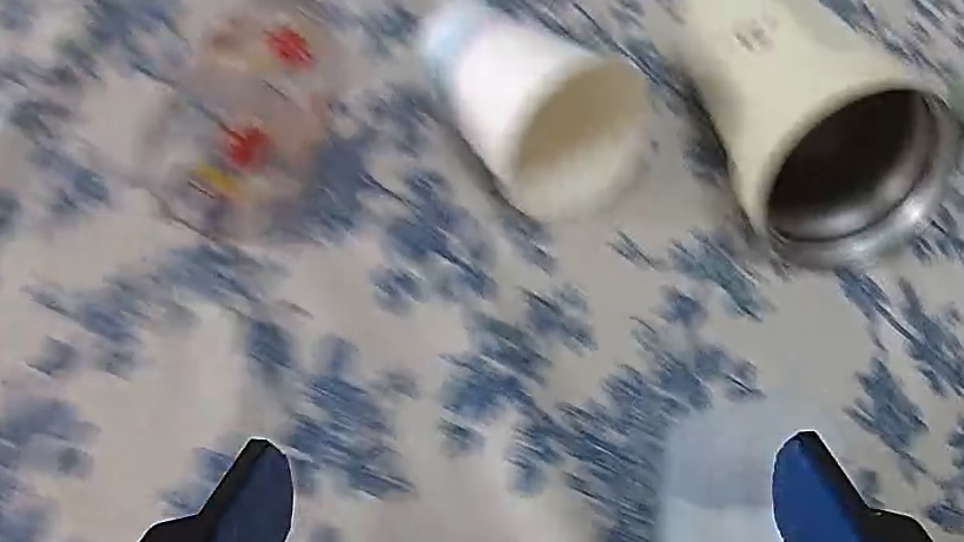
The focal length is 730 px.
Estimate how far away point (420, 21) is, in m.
0.380
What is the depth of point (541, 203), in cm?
28.4
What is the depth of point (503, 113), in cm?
25.3
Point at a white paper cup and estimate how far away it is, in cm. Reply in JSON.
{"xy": [552, 114], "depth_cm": 25.9}
